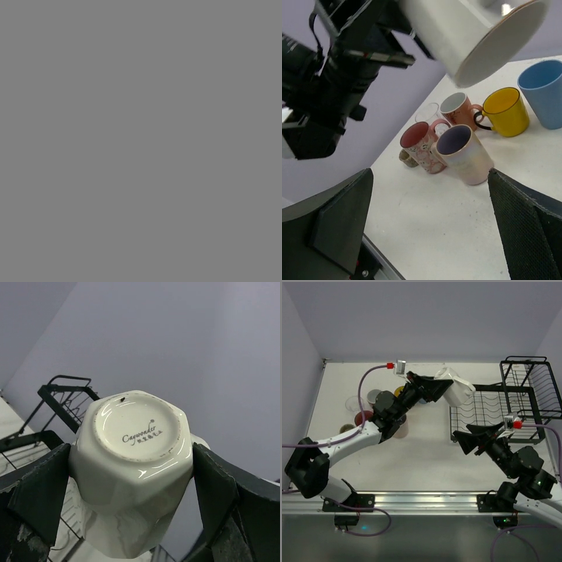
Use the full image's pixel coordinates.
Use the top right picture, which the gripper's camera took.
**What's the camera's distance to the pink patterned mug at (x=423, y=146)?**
55 cm

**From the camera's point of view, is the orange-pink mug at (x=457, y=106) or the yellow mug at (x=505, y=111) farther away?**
the orange-pink mug

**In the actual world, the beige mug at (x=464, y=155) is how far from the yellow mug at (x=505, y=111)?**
14 cm

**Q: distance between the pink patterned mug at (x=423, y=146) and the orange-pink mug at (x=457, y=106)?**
13 cm

